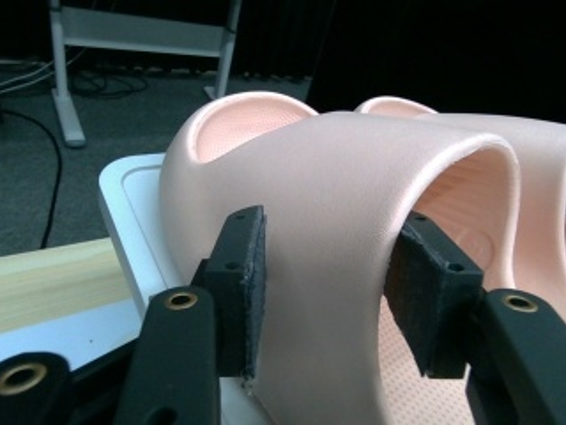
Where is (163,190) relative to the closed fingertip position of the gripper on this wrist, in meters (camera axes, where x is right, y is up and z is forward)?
(-0.060, 0.016, 0.040)

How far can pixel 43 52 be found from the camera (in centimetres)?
184.6

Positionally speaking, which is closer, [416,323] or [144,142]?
[416,323]

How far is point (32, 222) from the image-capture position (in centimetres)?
118.9

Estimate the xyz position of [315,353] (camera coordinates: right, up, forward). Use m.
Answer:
(0.008, -0.036, 0.098)

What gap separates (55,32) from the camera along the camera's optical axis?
1.494m

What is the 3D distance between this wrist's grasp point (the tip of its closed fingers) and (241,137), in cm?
9.0

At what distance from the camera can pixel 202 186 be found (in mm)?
135

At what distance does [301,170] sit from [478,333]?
53mm

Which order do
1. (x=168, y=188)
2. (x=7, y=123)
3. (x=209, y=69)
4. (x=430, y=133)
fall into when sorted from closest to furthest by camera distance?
(x=430, y=133) < (x=168, y=188) < (x=7, y=123) < (x=209, y=69)

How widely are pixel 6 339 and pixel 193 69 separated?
86.68 inches

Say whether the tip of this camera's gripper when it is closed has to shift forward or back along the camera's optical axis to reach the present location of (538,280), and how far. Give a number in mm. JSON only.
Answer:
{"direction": "forward", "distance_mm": 32}

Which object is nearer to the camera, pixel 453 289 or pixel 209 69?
pixel 453 289

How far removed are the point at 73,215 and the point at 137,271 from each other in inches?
49.98

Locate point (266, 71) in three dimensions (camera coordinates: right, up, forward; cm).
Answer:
(-10.6, 89.5, 244.6)

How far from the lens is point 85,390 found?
0.061 metres

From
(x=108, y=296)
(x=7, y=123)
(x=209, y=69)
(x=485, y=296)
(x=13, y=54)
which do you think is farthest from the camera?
(x=209, y=69)

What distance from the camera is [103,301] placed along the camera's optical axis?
1.114ft

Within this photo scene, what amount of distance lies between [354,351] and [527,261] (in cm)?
10.7

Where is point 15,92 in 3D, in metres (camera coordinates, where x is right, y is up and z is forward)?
(-1.140, 0.509, 1.648)

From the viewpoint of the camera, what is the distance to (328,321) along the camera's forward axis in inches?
3.15

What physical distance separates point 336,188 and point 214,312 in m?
0.040

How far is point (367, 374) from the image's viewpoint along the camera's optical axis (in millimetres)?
74

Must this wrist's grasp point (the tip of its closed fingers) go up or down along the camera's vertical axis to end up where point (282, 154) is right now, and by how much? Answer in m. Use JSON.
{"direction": "up", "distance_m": 0.023}

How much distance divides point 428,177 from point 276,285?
0.137ft

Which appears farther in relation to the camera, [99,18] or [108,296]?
[99,18]

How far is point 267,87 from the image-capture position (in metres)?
2.444
